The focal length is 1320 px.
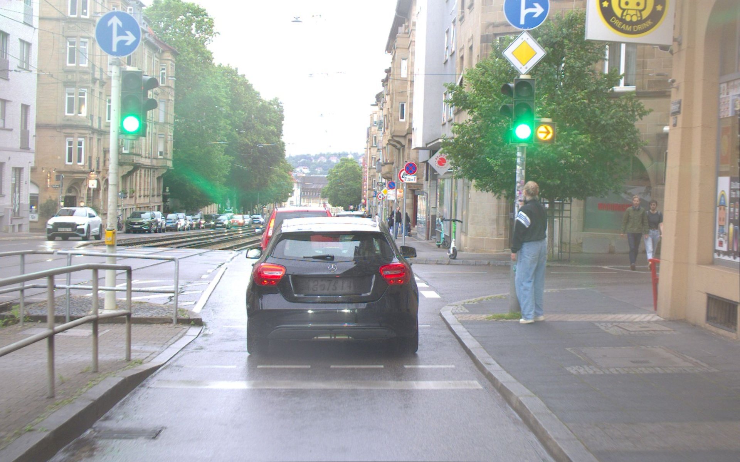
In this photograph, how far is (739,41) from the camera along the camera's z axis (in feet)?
50.1

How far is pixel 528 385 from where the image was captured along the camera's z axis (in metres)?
11.0

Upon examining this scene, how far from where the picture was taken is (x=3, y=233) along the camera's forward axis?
6146 centimetres

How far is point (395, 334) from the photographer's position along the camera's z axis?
12772mm

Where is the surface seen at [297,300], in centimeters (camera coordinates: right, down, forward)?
(-68, 71, 1284)

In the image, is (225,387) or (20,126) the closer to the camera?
(225,387)

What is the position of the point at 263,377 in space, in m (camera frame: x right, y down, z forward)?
(-0.97, 1.39, 12.22)

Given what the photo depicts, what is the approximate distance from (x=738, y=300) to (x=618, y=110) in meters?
22.0

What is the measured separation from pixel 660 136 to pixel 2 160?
40276 mm

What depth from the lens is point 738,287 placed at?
46.3 ft

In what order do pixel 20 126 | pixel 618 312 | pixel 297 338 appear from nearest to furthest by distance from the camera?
1. pixel 297 338
2. pixel 618 312
3. pixel 20 126

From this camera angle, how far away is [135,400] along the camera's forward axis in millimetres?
10464

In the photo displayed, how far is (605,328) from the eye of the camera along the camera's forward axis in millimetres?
15179

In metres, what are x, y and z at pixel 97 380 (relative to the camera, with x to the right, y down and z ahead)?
(-2.16, 1.22, 10.53)

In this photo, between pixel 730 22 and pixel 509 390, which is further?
pixel 730 22

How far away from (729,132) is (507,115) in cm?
1958

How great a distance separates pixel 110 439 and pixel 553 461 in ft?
9.71

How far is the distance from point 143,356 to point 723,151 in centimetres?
708

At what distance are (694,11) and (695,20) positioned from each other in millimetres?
121

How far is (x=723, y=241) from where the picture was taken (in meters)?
15.4

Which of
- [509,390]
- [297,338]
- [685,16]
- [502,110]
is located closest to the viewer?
[509,390]

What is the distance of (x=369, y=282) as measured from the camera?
41.9 feet

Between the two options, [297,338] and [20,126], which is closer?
[297,338]
